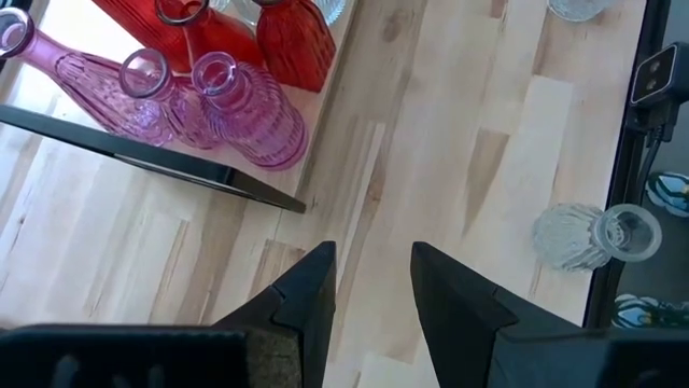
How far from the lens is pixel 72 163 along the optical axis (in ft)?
1.349

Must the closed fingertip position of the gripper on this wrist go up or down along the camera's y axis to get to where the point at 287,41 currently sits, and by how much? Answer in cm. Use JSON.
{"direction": "up", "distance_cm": 14.4}

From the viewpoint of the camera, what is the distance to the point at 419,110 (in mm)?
373

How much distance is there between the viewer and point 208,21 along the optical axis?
26.9cm

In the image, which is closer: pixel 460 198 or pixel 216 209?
pixel 460 198

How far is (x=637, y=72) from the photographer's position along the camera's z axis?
1.108 ft

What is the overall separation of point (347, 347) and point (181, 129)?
25.2 centimetres

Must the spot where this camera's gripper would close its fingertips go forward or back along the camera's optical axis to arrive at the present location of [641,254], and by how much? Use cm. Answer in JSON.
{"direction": "forward", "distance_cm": 11.9}

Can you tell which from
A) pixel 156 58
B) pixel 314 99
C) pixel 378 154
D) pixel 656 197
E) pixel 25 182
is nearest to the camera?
pixel 156 58

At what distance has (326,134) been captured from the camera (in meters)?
0.381

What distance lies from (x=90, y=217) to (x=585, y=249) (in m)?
0.499

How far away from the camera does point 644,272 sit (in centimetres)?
107.2

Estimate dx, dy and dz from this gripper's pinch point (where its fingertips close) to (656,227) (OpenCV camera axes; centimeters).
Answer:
(19.2, 0.1, 11.6)

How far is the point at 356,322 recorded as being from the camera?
347mm

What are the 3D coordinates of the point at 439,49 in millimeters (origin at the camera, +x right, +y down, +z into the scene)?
(102, -162, 381)

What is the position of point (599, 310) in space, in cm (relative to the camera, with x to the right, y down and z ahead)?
(23.6, 10.6, 32.3)

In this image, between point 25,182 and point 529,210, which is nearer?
point 529,210

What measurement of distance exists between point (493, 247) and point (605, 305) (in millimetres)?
112

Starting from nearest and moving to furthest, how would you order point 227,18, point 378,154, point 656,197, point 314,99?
point 227,18 → point 314,99 → point 378,154 → point 656,197

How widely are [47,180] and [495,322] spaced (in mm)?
521

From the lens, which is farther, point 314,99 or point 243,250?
point 243,250

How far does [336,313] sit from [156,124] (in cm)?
24.9

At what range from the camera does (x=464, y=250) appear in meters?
0.346

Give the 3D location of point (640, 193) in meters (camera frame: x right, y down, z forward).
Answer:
(0.275, -0.003, 0.323)

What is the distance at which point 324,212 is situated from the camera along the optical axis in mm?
368

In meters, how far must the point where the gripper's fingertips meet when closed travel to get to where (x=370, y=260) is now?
0.250

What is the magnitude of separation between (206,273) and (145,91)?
0.673 feet
